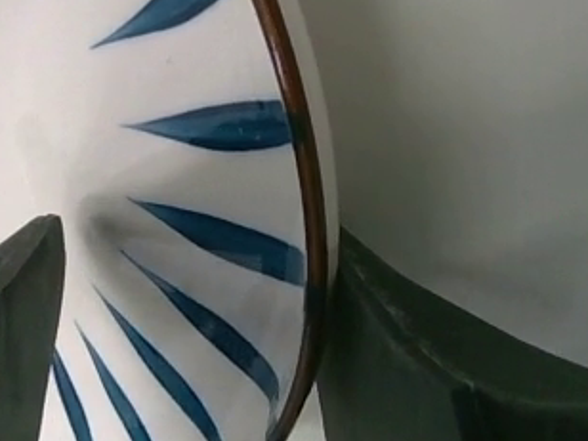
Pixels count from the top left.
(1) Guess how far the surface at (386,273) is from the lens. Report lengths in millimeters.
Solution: 113
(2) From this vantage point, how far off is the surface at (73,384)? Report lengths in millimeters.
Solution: 192
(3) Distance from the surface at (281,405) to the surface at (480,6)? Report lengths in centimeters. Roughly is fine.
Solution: 8
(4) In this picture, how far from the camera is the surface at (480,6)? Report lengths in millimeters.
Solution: 112
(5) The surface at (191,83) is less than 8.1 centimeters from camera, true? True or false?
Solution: false
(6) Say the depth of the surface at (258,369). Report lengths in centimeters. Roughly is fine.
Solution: 15
